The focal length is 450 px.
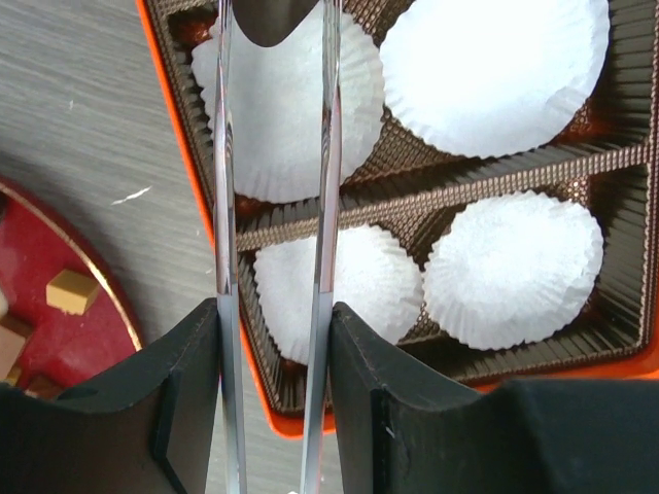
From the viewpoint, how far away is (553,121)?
0.226m

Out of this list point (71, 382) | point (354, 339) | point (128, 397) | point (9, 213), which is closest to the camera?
point (128, 397)

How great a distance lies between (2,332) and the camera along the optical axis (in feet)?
0.789

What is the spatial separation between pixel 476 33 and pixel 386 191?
0.080m

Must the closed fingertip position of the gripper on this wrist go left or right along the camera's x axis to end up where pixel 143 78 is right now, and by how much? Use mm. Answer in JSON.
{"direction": "left", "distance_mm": 76}

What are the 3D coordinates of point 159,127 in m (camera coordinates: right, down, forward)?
(-0.091, -0.064, 0.228)

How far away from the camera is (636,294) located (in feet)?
0.767

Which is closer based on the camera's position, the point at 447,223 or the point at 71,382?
the point at 447,223

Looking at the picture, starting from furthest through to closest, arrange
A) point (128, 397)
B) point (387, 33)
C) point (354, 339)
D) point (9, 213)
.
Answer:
point (9, 213)
point (387, 33)
point (354, 339)
point (128, 397)

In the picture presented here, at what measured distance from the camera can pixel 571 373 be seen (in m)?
0.239

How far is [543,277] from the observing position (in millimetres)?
255

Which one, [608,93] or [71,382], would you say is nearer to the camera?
[608,93]

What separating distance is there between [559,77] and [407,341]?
153 millimetres

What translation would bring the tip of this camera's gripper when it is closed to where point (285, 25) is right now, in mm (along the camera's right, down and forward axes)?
(2, -103, 19)

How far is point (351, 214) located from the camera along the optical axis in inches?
8.25

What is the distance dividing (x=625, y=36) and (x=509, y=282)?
123mm

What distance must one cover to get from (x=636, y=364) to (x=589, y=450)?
245mm

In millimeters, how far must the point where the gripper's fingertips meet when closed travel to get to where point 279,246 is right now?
89

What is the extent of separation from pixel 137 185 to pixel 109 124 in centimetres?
3.5

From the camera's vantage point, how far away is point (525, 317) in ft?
0.846

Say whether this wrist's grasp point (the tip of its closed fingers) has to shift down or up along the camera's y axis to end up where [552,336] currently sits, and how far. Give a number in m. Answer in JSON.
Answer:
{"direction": "down", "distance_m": 0.029}

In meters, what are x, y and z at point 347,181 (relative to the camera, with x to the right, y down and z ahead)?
(0.008, -0.033, 0.230)

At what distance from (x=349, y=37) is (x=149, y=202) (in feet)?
0.444

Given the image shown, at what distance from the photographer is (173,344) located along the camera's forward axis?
9.7 centimetres

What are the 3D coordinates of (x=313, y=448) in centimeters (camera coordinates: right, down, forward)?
(-0.5, 6.4, 14.0)

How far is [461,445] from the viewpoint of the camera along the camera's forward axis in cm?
4.6
